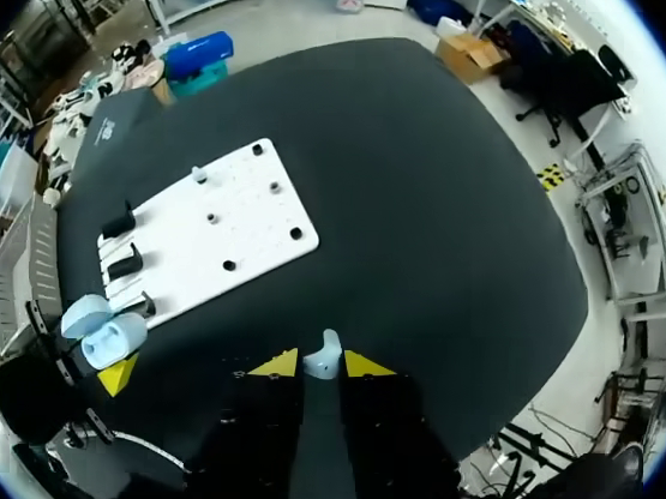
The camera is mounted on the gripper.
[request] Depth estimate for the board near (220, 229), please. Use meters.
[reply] The board near (220, 229) sits about 0.267 meters away.
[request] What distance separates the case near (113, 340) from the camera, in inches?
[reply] It's about 3.7 inches away.
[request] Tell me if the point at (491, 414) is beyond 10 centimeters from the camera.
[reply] Yes
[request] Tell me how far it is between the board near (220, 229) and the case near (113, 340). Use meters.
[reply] My estimate is 0.188 meters.
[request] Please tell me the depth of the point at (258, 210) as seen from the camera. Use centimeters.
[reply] The camera is 27.4 centimeters from the point at (258, 210).
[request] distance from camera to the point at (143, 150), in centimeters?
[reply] It's roughly 29.8 centimeters from the lens.
